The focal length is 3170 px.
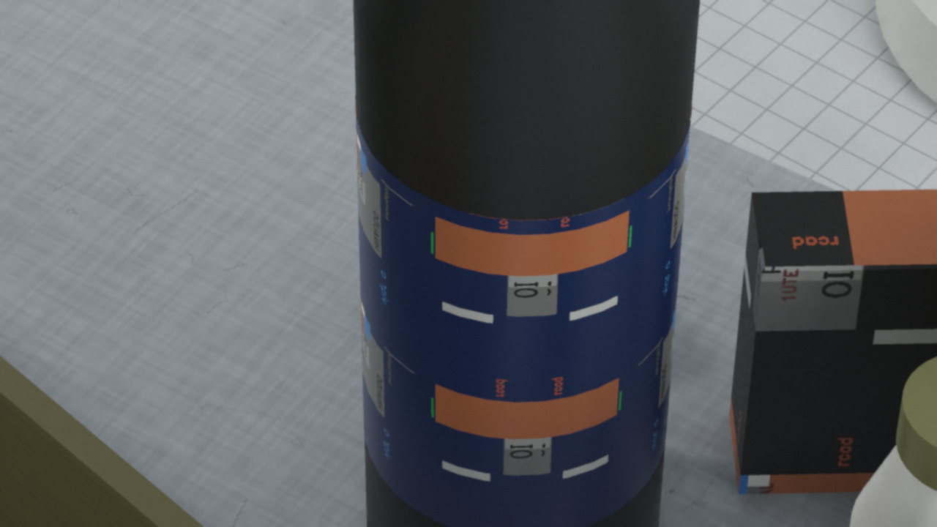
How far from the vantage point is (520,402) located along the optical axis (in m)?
0.734

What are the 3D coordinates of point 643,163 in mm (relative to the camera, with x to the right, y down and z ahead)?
(38, -22, 692)

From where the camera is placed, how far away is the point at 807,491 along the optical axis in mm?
831

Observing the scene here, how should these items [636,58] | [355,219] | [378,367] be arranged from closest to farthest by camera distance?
[636,58] → [378,367] → [355,219]

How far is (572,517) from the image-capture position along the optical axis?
76.8cm

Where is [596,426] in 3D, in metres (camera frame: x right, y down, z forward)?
(0.030, 0.038, 0.747)

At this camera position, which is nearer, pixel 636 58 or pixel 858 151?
pixel 636 58

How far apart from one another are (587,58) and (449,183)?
0.151 feet

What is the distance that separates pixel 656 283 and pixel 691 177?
189 mm

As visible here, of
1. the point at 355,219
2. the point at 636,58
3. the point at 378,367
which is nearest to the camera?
the point at 636,58

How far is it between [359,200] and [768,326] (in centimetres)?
11.7

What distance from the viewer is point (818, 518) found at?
826 mm

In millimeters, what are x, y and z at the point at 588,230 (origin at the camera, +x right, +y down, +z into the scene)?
(26, -7, 696)

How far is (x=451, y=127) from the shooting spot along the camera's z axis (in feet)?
2.217

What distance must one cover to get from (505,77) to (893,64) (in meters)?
0.311

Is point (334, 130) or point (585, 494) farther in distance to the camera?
point (334, 130)

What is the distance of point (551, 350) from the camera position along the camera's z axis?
2.367 ft

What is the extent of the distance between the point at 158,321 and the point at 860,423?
7.76 inches

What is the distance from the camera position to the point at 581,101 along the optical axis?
2.189 ft

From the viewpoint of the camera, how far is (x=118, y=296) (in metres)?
0.880

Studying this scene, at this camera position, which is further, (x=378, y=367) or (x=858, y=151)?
(x=858, y=151)

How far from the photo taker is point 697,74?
94.6 centimetres

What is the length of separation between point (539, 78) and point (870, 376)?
0.573ft
